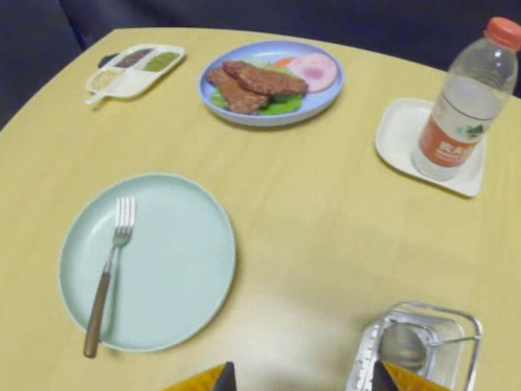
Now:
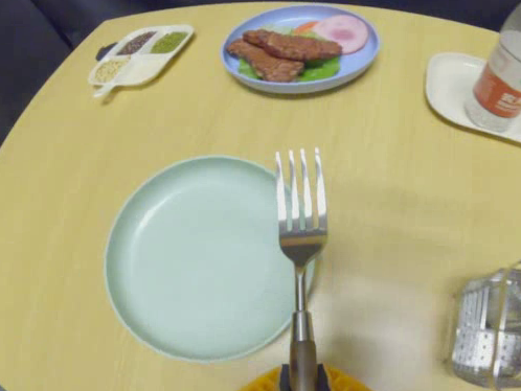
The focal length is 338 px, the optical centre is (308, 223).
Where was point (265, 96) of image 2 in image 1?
[227, 125]
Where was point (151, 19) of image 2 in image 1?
[152, 35]
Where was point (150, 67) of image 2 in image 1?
[139, 83]
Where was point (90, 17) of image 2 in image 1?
[104, 22]
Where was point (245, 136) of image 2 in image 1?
[202, 160]
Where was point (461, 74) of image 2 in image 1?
[414, 120]
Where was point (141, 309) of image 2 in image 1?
[83, 299]
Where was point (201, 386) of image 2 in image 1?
[120, 373]
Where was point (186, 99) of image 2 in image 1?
[162, 119]
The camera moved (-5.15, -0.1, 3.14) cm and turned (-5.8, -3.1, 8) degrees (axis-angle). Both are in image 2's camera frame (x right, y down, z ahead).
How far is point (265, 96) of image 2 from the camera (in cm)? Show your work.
Same point in image 1: (227, 125)
Lens distortion: too large to triangulate
Depth ≈ 37.4 cm
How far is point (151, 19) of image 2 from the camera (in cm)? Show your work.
Same point in image 1: (152, 35)
Lens distortion: too large to triangulate
Depth ≈ 49.7 cm
